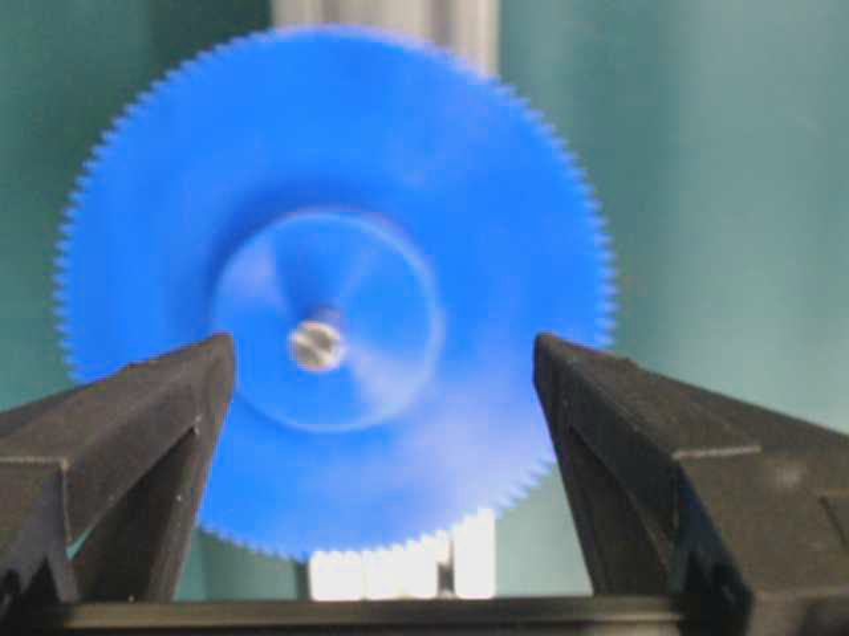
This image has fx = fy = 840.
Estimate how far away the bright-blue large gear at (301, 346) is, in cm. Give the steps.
Real size ≈ 15.3 cm
Opposite edges: (208, 530), (452, 54)
Size in the image = √((452 − 208)² + (530 − 54)²) = 535 px
Distance = focal length × real size ÷ size in the image = 840 × 15.3 ÷ 535 = 24.0 cm
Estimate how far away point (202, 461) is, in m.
0.146
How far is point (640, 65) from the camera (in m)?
0.262
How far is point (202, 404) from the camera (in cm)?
14.4
